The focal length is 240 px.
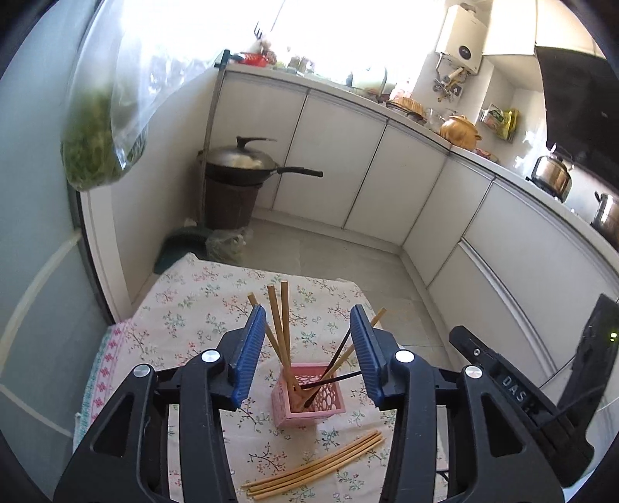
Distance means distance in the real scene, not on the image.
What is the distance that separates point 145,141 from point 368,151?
3.553 ft

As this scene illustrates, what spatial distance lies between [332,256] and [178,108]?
0.987 meters

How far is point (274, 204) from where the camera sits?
4.044ft

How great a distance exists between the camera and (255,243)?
112.1 cm

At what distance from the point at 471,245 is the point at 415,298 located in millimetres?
431

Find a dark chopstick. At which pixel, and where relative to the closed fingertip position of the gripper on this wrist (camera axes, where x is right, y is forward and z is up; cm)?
(333, 379), offset (3.2, 15.0, -13.2)

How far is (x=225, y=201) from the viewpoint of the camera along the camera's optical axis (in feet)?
2.980

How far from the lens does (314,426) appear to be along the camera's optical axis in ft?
1.009

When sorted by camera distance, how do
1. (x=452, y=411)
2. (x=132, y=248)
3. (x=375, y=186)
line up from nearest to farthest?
(x=452, y=411) → (x=132, y=248) → (x=375, y=186)

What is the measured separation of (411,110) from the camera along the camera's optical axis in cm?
106.4

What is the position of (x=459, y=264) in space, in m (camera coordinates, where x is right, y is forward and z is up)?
(0.666, 0.908, -0.053)

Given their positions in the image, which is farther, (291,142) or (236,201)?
(291,142)

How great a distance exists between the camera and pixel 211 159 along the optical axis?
789 mm

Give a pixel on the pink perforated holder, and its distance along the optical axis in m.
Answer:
(308, 391), 0.298 m

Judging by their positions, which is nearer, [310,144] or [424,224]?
[310,144]

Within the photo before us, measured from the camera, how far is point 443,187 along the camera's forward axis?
1.098 m

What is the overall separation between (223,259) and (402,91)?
161.9cm

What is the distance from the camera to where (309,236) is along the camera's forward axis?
1331mm

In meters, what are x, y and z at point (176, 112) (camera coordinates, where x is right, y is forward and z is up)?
(-0.431, 0.586, 0.454)
